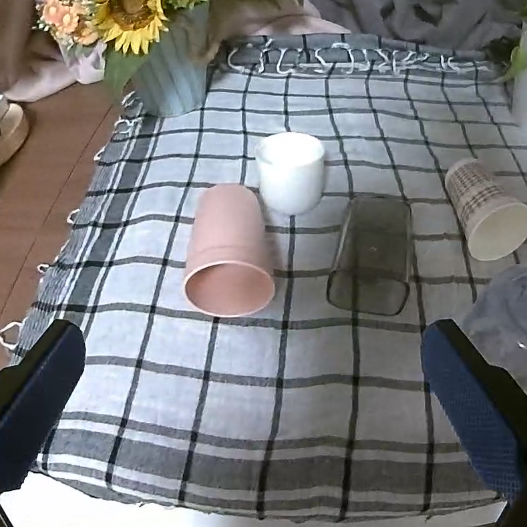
- From the camera's point of view, which is nearer: the smoky tumbler located at (371, 256) or the pink cup located at (231, 251)?
Options: the smoky tumbler | the pink cup
- the pink cup
- From the camera's point of view, which is nearer: the sunflower vase located at (171, 67) or the patterned paper cup located at (488, 209)?
Options: the sunflower vase | the patterned paper cup
- the patterned paper cup
- From the camera's point of view, which is nearer: the white cup located at (291, 172) or the checked cloth located at (311, 395)?
Options: the checked cloth | the white cup
- the checked cloth
- Before I do anything, I need to know how wide the pink cup located at (231, 251) is.
Options: 0.21 metres | 0.35 metres | 0.12 metres | 0.07 metres
- 0.07 metres
- How broad is the white cup located at (291, 172)?
Options: 0.06 metres | 0.12 metres
- 0.06 metres
- How long is the pink cup located at (231, 251) in reality?
Options: 0.12 metres | 0.06 metres
- 0.12 metres
